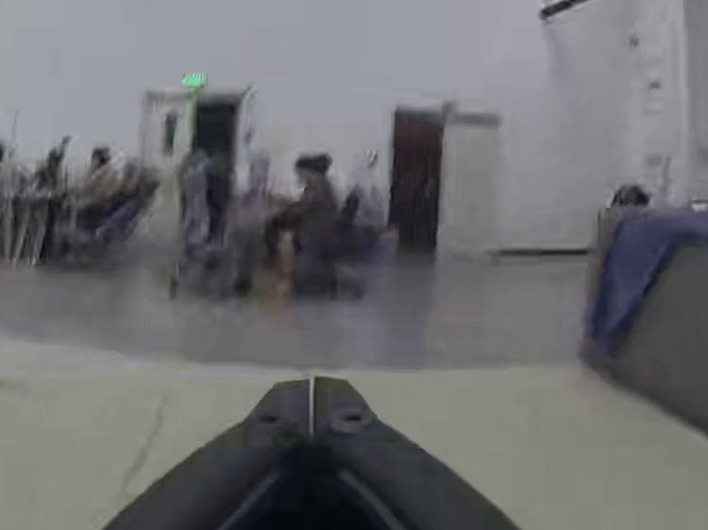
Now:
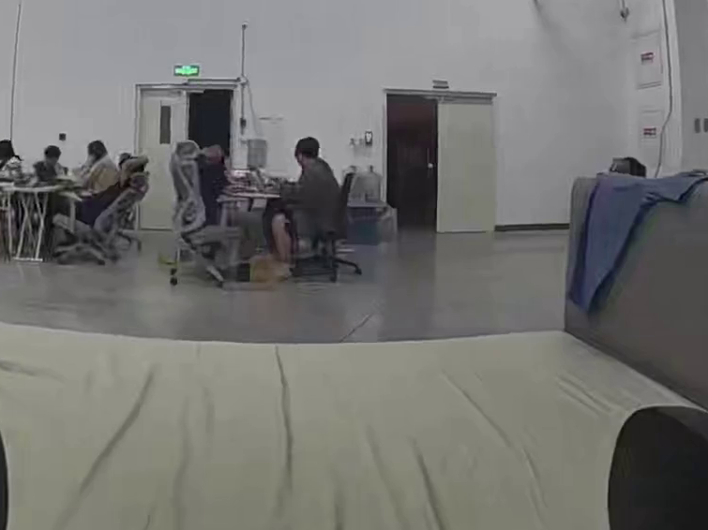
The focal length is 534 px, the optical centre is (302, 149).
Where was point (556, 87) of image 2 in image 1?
[564, 112]
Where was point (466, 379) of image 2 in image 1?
[489, 412]
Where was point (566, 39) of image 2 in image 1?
[575, 64]
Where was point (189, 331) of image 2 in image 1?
[194, 349]
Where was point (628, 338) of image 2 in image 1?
[649, 372]
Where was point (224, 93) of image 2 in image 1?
[231, 104]
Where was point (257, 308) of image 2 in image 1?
[257, 326]
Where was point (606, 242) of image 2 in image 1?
[630, 278]
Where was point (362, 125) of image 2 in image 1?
[368, 143]
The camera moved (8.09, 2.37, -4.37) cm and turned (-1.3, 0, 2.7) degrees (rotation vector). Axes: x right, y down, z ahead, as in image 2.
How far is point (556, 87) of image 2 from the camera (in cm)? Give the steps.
Match in image 1: (564, 112)
Lens distortion: too large to triangulate
Depth ≈ 770.7 cm
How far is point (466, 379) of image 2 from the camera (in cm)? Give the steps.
Match in image 1: (489, 412)
Lens distortion: too large to triangulate
Depth ≈ 123.4 cm
